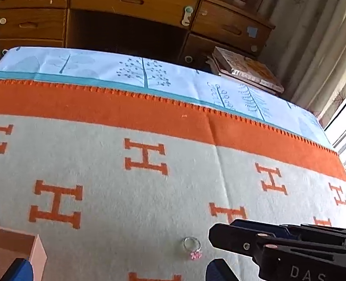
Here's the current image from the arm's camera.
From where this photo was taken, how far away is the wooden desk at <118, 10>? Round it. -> 36 inches.
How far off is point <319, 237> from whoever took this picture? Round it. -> 6 inches.
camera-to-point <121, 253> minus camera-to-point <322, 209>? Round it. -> -5 inches.
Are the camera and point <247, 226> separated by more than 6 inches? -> Yes.
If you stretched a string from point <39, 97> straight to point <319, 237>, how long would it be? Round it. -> 13 inches.
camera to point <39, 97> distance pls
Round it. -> 11 inches.
